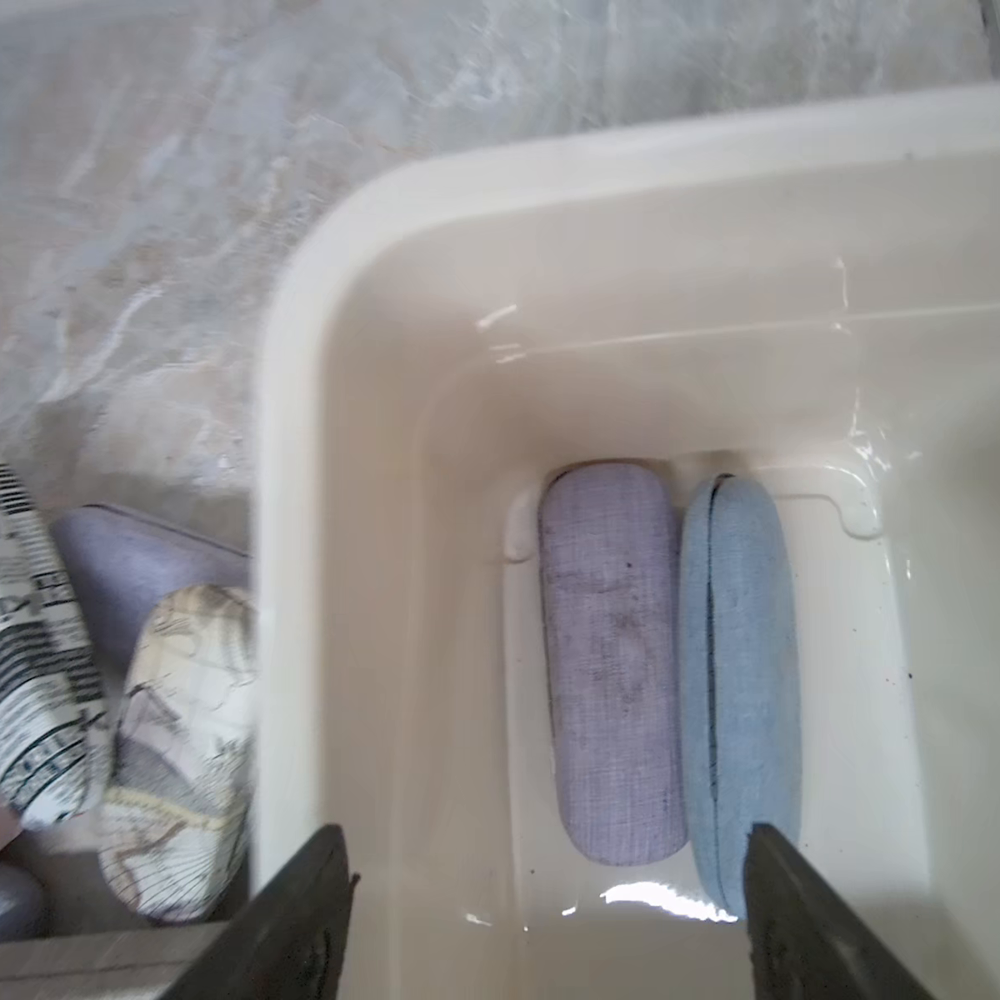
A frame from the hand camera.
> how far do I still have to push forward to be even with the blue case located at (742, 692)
4.1 in in the pointing direction.
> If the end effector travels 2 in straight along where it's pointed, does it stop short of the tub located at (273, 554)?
no
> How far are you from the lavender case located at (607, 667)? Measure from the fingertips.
My estimate: 5.4 in.
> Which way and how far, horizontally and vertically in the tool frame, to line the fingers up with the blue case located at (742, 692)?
You'd move 3.0 in right and 2.4 in down.
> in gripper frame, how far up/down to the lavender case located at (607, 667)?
Move 2.4 in down.
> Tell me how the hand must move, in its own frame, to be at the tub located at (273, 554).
It's 2.0 in left, 1.4 in up and 1.2 in forward in the gripper's frame.
